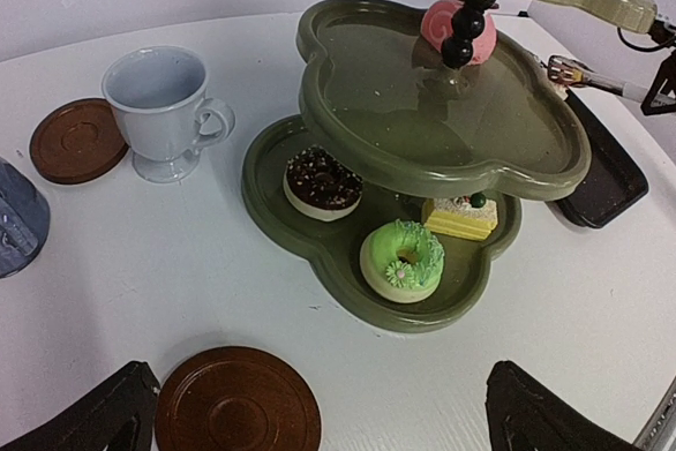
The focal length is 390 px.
Assuming the fingertips can cover 0.6m in a straight line, is the yellow cake at x=448, y=216 too far for them to reach? Format: JSON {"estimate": false}
Is the Euclidean distance from the gripper fingertips to the pink cake at x=435, y=23 at most 0.6m? Format: JSON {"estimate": true}
Would the gripper's fingertips need to travel more than 0.7m in a straight line to reach the brown coaster at x=76, y=144? Format: JSON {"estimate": false}
In the camera image, which side of the hand is the white mug on: right or left? Format: JSON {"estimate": "left"}
